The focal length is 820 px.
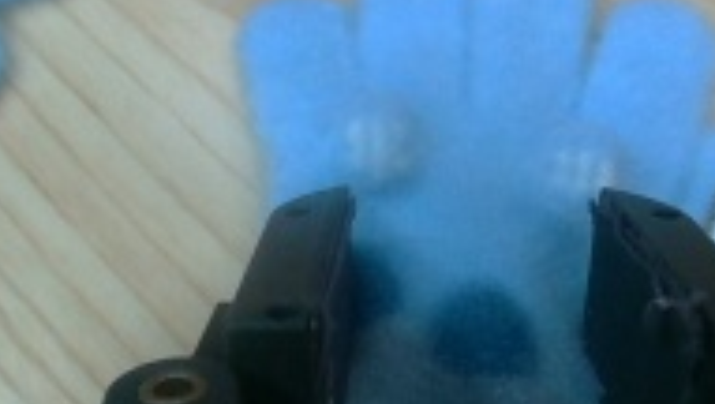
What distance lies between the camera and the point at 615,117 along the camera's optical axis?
0.112m

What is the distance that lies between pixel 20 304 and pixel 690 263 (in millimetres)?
90

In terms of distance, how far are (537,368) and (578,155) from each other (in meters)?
0.026

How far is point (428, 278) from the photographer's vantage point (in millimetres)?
96

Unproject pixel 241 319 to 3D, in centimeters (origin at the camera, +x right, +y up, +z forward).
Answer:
(-1.0, -1.0, 7.1)

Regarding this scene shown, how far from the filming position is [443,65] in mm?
123

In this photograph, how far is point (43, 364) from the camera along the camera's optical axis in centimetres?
11.2

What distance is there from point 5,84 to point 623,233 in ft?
0.333

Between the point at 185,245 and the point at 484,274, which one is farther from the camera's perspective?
the point at 185,245

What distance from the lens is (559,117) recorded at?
0.339 ft

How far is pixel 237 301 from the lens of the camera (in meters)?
0.074

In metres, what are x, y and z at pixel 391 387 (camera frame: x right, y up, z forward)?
(0.004, -0.021, 0.091)

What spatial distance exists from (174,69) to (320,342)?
3.06 inches

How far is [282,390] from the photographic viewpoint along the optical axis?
0.229 ft

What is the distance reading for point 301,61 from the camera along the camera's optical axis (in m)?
0.128

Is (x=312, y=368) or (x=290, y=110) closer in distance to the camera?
(x=312, y=368)

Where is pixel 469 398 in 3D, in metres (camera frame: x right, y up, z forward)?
(0.013, -0.022, 0.090)

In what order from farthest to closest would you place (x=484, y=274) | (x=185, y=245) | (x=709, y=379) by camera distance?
(x=185, y=245), (x=484, y=274), (x=709, y=379)

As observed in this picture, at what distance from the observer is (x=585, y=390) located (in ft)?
0.294

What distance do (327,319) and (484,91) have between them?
47 millimetres

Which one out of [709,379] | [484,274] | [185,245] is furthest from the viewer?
[185,245]

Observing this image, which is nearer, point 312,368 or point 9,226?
point 312,368

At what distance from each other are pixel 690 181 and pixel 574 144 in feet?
0.080
